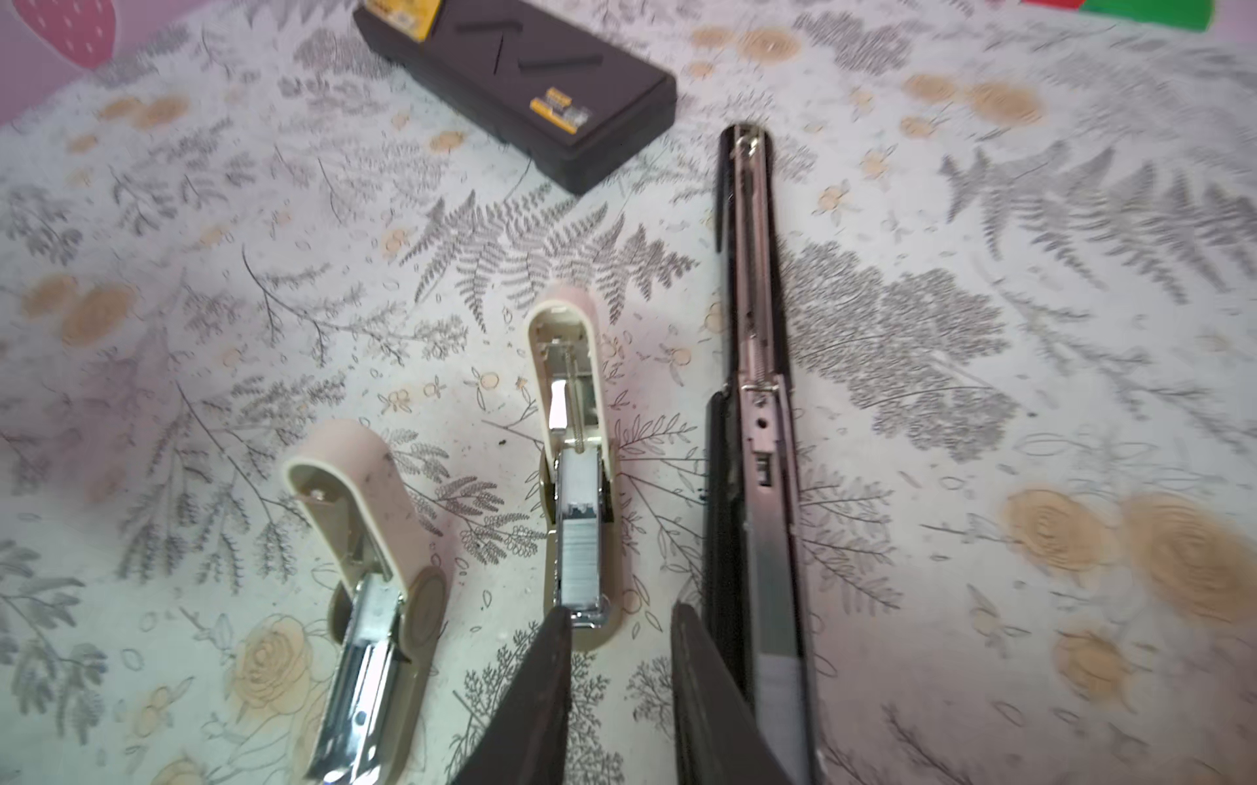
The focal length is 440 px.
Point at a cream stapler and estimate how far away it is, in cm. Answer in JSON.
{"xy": [578, 456], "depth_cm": 16.0}
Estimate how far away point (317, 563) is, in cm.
17.2
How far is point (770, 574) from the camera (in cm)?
13.0
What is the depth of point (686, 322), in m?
0.208
